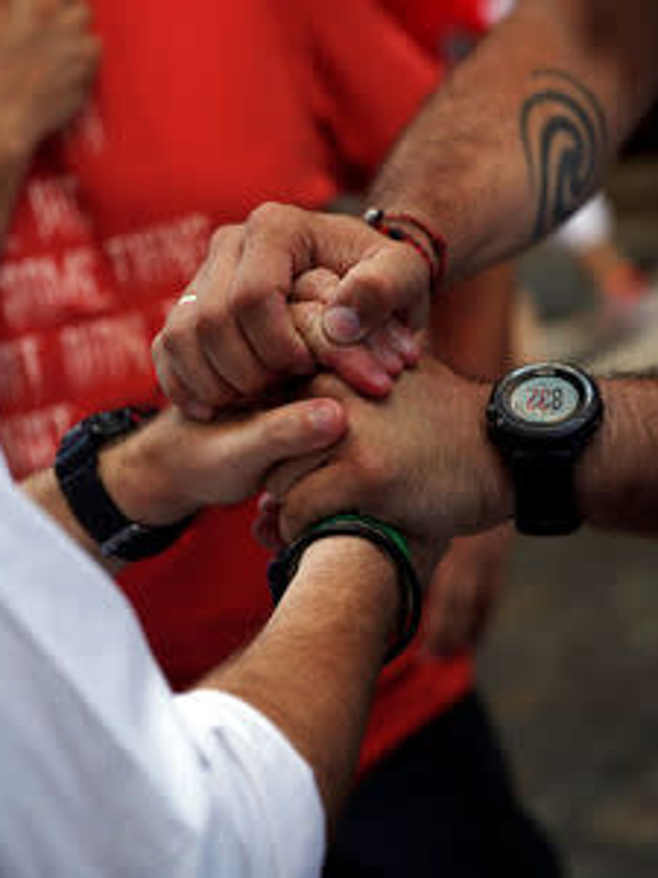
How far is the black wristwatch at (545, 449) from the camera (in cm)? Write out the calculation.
Opposite edges: (543, 362), (543, 537)
True span ~ 11.0 cm
Span in the image = 537 - 362 = 175 px
Focal length ~ 1350 px
Distance = focal length * true span / span in the image = 1350 * 11.0 / 175 = 84.9 cm
